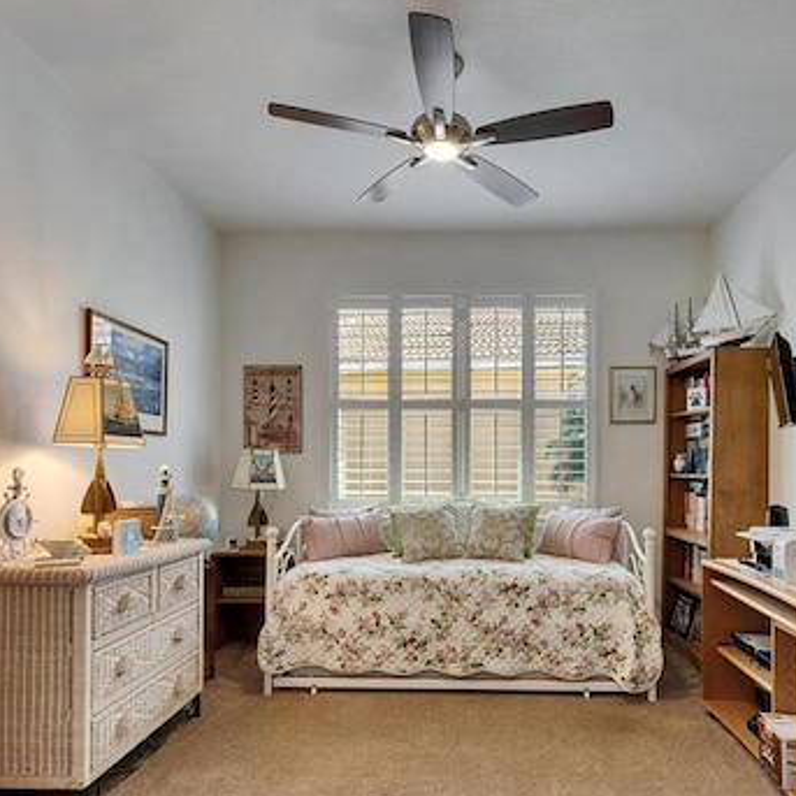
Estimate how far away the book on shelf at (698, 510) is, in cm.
431.6
